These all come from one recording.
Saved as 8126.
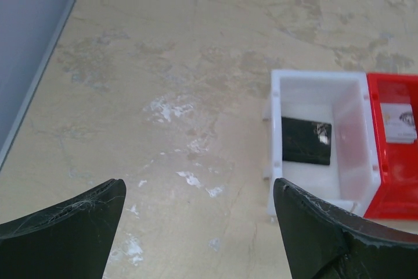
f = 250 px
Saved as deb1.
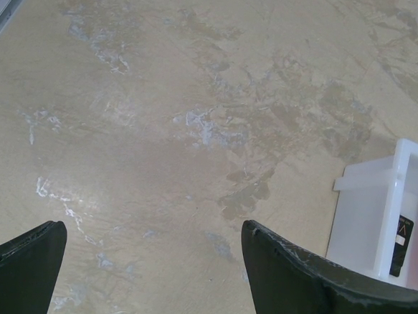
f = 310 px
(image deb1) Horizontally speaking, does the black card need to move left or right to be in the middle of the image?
left
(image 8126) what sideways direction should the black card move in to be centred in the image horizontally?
left
